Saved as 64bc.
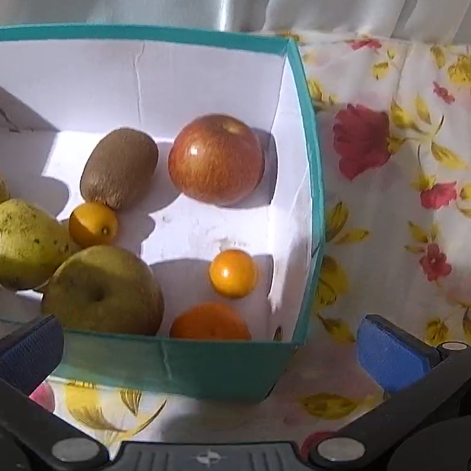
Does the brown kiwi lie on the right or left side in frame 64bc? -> left
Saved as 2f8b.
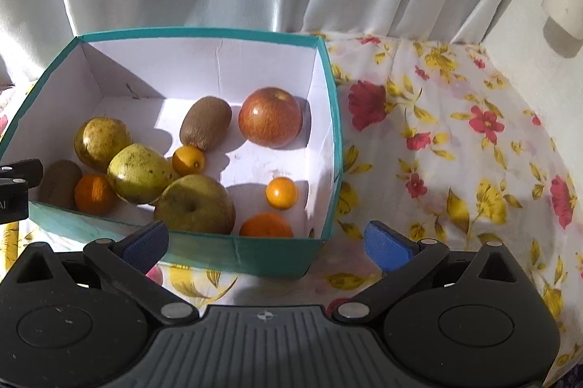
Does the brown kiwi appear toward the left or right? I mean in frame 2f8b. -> left
